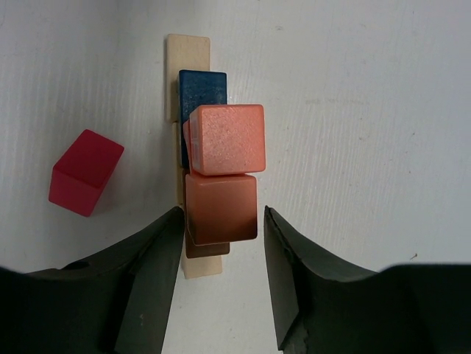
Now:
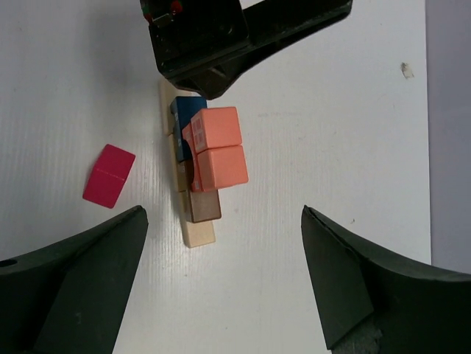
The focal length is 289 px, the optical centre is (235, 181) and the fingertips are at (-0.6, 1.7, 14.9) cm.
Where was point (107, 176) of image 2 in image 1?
[80, 178]
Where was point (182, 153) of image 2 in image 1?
[181, 157]
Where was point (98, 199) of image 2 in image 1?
[70, 205]
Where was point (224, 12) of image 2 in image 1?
out of view
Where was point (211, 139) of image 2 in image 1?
[209, 159]
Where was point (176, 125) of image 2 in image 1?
[179, 114]
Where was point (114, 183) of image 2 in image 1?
[90, 187]
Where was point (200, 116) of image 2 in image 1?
[197, 117]
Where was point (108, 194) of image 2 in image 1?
[82, 200]
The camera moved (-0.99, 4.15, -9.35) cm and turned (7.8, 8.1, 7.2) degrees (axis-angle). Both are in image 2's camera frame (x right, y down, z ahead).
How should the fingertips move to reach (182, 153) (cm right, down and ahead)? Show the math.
Match in image 1: (181, 157)
Lens distortion: small
With the camera's turn undone = (181, 157) rotated by (-7.8, -8.1, -7.2) degrees = (137, 206)
Parallax in y = 206 - 153 = 53 px
Pixels from centre = 206 - 181 = 25 px
Depth = (focal length · move down - pixels from centre · move ahead) / parallax = (289 · 4.15 - 25 · (-9.35)) / 53 = (1199.35 - (-233.75)) / 53 = 1433.1 / 53 = 27.0 cm
Right of the camera = (x - centre x) · depth / focal length = (182 - 235) · 27.0 / 289 = -5.0 cm
Down from the camera = (y - centre y) · depth / focal length = (153 - 181) · 27.0 / 289 = -2.6 cm
From the fingertips = (right, down, depth) - fingertips = (-5.0, -2.6, 27.0) - (-0.6, 1.7, 14.9) = (-4.4, -4.3, 12.1) cm
Between the fingers? no
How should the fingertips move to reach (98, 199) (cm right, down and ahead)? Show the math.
Match in image 1: (70, 205)
Lens distortion: small
With the camera's turn undone = (70, 205) rotated by (-7.8, -8.1, -7.2) degrees = (13, 276)
Parallax in x = 13 - 98 = -85 px
Pixels from centre = 13 - 235 = -222 px
Depth = (focal length · move right - pixels from centre · move ahead) / parallax = (289 · (-0.99) - (-222) · (-9.35)) / (-85) = (-286.11 - 2075.7) / (-85) = -2361.81 / (-85) = 27.8 cm
Right of the camera = (x - centre x) · depth / focal length = (98 - 235) · 27.8 / 289 = -13.2 cm
Down from the camera = (y - centre y) · depth / focal length = (199 - 181) · 27.8 / 289 = 1.7 cm
From the fingertips = (right, down, depth) - fingertips = (-13.2, 1.7, 27.8) - (-0.6, 1.7, 14.9) = (-12.6, 0.0, 12.9) cm
Between the fingers? no
